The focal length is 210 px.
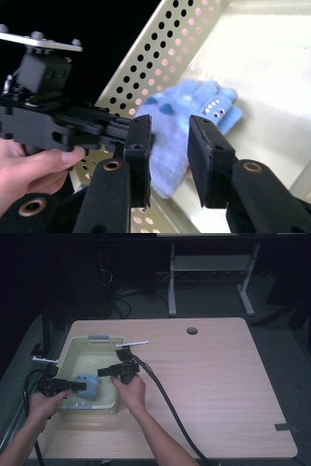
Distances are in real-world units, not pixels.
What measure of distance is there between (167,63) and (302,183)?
0.682 ft

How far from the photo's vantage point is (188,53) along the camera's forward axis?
28.0 centimetres

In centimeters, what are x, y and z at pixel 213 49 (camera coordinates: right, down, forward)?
(7.4, -8.7, 27.4)

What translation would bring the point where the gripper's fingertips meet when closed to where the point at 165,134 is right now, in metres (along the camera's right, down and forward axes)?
(0.004, 0.009, 0.071)

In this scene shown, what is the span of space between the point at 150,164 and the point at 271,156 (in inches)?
4.02

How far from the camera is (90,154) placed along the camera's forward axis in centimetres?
25.4

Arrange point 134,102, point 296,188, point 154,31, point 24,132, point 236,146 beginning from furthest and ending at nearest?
point 134,102, point 154,31, point 236,146, point 24,132, point 296,188

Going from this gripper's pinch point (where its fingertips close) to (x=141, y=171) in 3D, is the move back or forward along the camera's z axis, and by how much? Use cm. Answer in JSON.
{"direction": "back", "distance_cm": 3.6}

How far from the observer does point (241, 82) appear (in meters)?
0.227

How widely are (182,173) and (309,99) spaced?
122 millimetres

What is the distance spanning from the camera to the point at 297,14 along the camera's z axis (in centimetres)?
21.4

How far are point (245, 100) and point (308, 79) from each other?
54 mm

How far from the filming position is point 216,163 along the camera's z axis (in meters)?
0.064

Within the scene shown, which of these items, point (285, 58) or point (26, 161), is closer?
point (26, 161)

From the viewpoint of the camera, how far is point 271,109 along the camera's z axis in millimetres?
195

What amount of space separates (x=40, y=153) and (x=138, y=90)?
13.4cm

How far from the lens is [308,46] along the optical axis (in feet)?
0.638

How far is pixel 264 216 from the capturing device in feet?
0.143

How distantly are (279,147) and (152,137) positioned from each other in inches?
4.20

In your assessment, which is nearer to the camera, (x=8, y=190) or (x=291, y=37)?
(x=8, y=190)

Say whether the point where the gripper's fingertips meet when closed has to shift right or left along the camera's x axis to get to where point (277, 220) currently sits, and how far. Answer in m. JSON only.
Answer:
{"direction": "right", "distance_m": 0.020}

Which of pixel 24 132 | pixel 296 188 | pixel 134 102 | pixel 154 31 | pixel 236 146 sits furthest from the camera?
pixel 134 102

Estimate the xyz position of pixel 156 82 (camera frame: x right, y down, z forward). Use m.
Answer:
(0.002, -0.043, 0.275)

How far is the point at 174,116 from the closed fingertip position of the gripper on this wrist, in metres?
0.078

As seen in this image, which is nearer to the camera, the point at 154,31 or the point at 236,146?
the point at 236,146

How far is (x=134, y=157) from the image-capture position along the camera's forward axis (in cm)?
7.4

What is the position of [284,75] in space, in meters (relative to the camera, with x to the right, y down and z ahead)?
(0.120, -0.039, 0.200)
